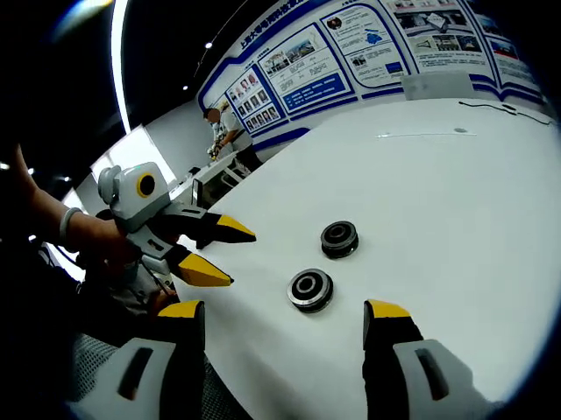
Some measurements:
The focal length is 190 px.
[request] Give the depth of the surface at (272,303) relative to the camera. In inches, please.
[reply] About 7.4 inches from the camera.
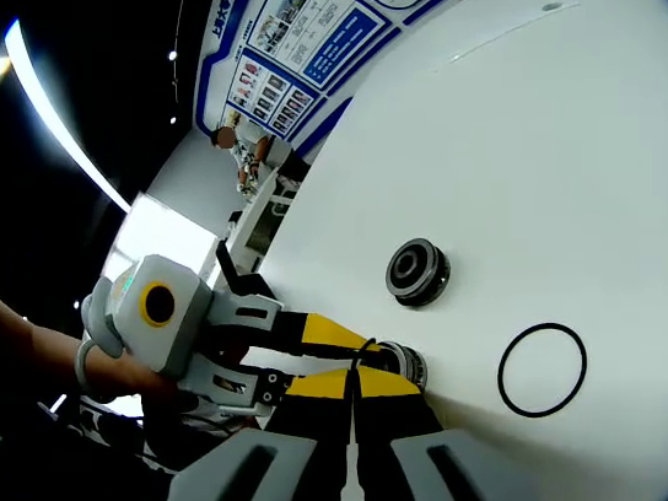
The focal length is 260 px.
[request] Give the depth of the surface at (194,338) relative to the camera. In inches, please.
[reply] About 6.1 inches from the camera.
